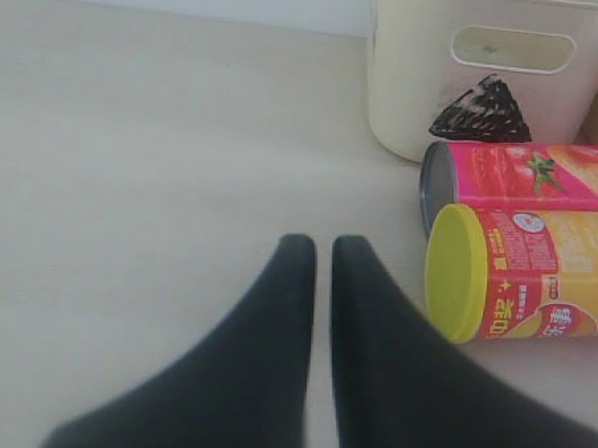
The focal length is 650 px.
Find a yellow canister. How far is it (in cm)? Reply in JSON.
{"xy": [508, 272], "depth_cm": 30.5}
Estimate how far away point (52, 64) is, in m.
0.543
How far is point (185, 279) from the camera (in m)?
0.358
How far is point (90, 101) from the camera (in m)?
0.500
